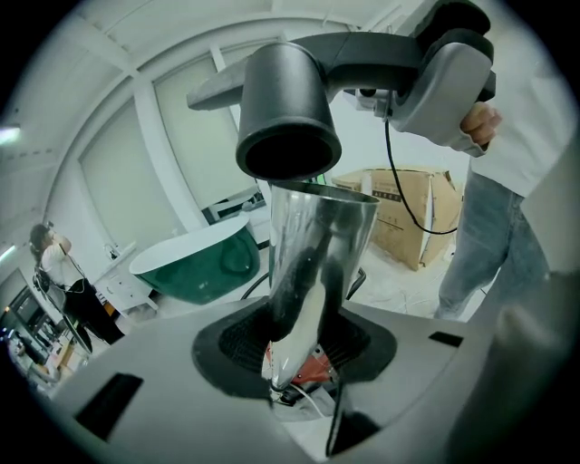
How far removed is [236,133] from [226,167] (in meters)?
0.388

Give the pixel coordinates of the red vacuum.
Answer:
(313,369)

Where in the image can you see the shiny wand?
(317, 249)

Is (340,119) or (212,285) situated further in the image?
(340,119)

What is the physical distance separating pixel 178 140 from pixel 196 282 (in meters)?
1.503

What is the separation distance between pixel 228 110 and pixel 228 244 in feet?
4.645

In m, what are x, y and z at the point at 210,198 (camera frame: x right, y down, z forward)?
(-0.957, -0.363, 1.456)

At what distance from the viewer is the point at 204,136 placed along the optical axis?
3.838ft

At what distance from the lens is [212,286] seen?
1032 millimetres

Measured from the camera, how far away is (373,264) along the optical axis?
95.8 centimetres

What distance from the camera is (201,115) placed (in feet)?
3.504

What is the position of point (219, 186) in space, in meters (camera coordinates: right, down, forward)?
(-0.830, -0.490, 1.431)

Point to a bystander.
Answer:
(58, 262)

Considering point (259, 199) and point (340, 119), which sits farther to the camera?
point (259, 199)

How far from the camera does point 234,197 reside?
2036 millimetres

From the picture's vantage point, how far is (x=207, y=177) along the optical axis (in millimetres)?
1354

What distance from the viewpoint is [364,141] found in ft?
4.323

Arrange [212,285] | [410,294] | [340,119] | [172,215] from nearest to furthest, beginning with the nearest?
[410,294]
[212,285]
[340,119]
[172,215]

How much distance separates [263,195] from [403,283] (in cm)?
147.4

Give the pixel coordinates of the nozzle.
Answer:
(285, 99)

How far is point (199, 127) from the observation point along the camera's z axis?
1.115 m
